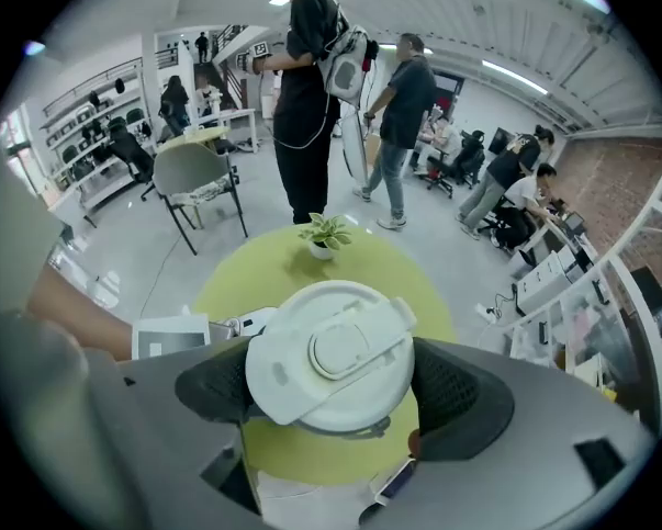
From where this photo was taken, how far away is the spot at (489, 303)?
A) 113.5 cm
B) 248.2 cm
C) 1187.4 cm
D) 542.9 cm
A
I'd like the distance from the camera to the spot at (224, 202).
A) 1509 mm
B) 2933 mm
A
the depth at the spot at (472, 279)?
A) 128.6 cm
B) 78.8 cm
A
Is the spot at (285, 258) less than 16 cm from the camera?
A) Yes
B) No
B
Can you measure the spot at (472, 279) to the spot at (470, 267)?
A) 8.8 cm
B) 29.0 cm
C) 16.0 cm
C
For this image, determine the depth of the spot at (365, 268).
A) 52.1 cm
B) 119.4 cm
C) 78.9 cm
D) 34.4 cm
D
